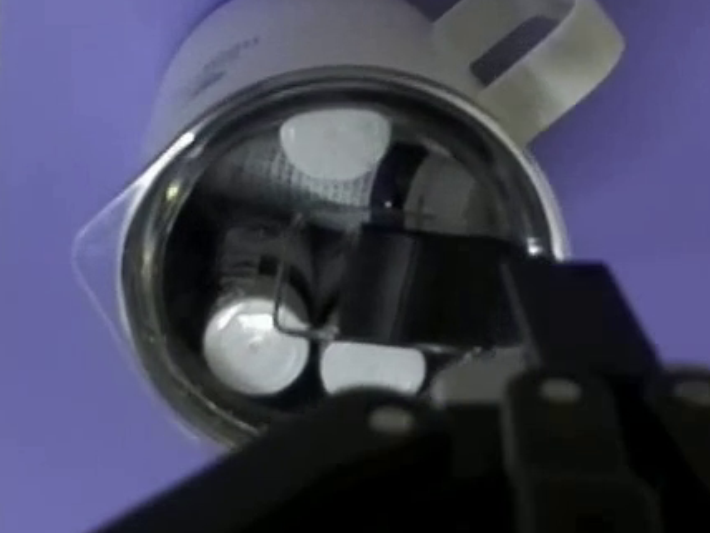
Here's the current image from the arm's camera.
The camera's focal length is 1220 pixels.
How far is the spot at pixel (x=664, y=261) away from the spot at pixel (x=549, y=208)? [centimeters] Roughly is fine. 13
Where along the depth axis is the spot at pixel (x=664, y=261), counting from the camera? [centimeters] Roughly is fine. 34
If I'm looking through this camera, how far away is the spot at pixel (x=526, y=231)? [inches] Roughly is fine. 9
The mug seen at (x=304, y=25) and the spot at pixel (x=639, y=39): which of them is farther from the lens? spot at pixel (x=639, y=39)
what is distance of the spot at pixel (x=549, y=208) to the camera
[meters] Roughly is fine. 0.23
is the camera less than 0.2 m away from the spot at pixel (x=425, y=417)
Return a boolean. true
